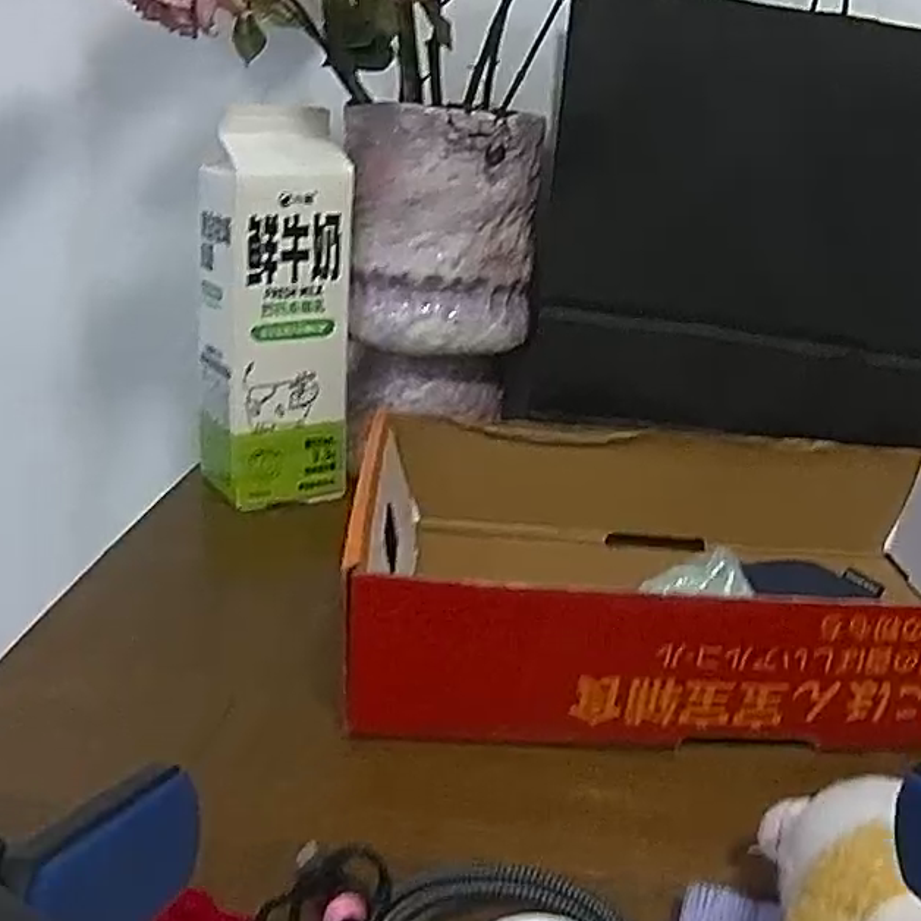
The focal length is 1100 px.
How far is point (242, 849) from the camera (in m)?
0.342
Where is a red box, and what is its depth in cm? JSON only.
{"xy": [500, 553], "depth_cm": 60.4}
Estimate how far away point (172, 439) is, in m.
0.798
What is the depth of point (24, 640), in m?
0.452
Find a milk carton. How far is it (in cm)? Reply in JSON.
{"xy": [273, 197], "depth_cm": 57.8}
